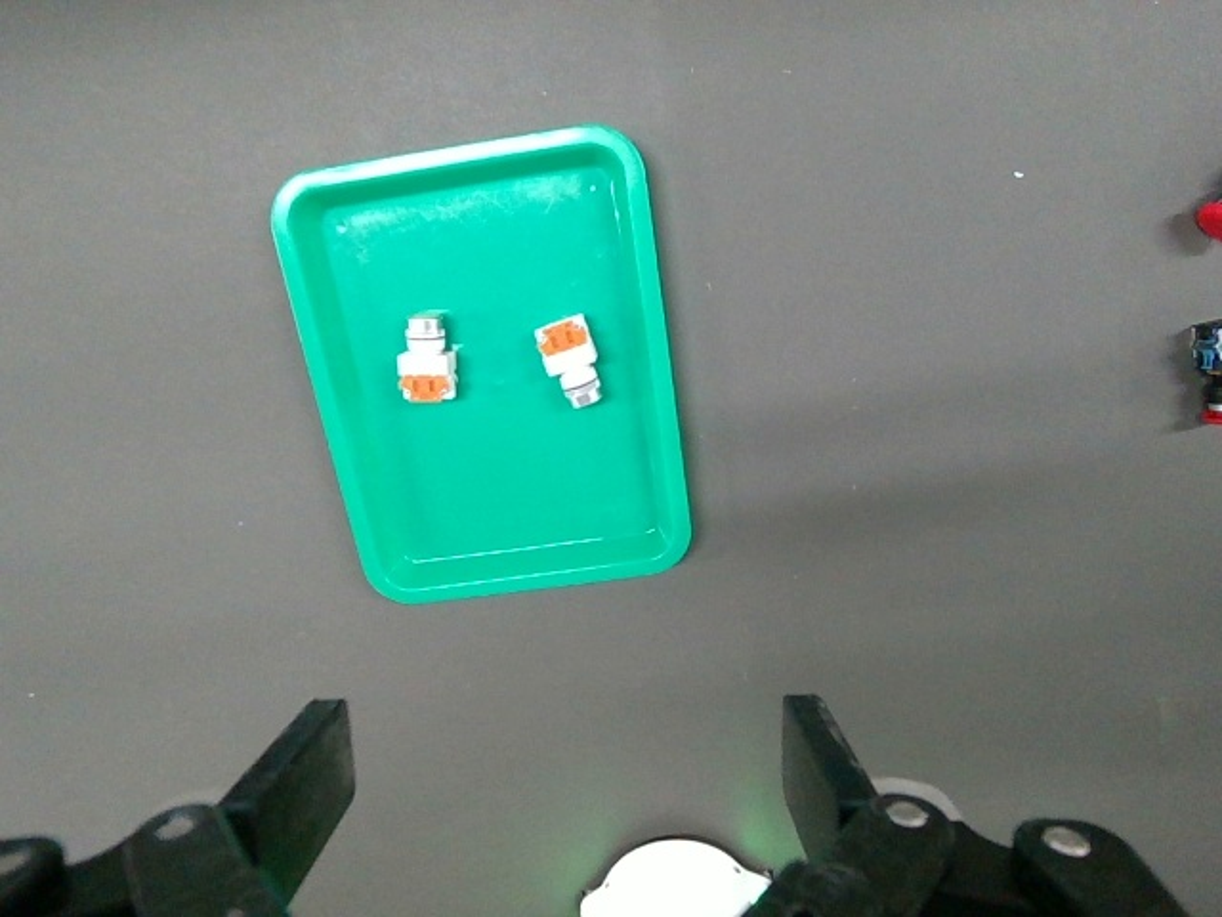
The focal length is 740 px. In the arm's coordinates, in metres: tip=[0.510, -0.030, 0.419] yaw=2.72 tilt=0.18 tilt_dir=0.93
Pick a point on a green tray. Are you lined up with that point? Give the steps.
Green tray: pixel (499, 488)
Where the gripper would land: (624, 401)
Gap right in the image ≈ -0.102 m
Gap up in the image ≈ -0.070 m
Image right, in the arm's axes = (cos(yaw), sin(yaw)) = (cos(2.72), sin(2.72)) = (-0.912, 0.409)
Image up, in the arm's axes = (-sin(yaw), cos(yaw)) = (-0.409, -0.912)
Move = gap right * image right + gap up * image up = -0.102 * (-0.912, 0.409) + (-0.070) * (-0.409, -0.912) = (0.122, 0.022) m
New position = tip + move = (0.510, -0.030) + (0.122, 0.022) = (0.632, -0.008) m
Distance to move = sqrt(0.122^2 + 0.022^2) = 0.124 m
Lined up (within 0.02 m)? 0.124 >= 0.02, so no
